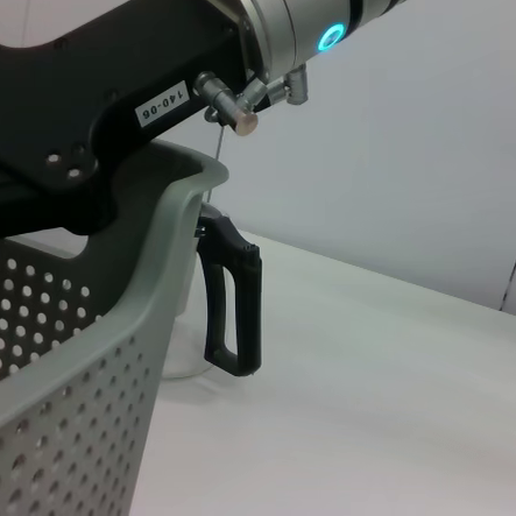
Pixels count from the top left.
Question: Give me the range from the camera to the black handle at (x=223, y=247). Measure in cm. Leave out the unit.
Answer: 46.6

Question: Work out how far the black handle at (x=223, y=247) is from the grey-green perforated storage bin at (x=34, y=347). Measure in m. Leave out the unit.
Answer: 0.163

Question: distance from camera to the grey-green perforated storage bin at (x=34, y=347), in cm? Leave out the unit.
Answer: 33.1

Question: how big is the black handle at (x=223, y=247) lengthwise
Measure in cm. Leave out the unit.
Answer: 10.8

